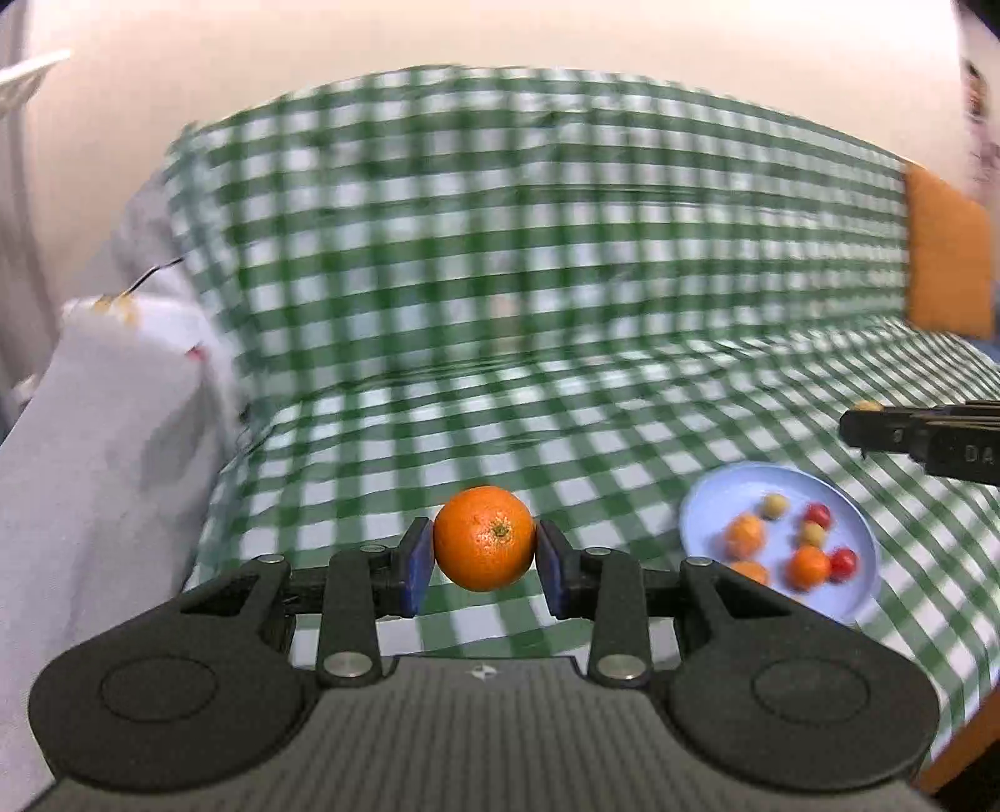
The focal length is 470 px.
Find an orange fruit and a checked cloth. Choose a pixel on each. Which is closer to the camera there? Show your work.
Orange fruit: at (484, 531), depth ≈ 14.6 cm
Checked cloth: at (578, 292), depth ≈ 62.3 cm
Depths: 14.6 < 62.3
Closer to the camera: orange fruit
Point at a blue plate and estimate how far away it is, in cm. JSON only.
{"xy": [727, 491], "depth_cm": 40.2}
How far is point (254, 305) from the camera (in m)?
0.515
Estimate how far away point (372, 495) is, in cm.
43.7
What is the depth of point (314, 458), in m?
0.485
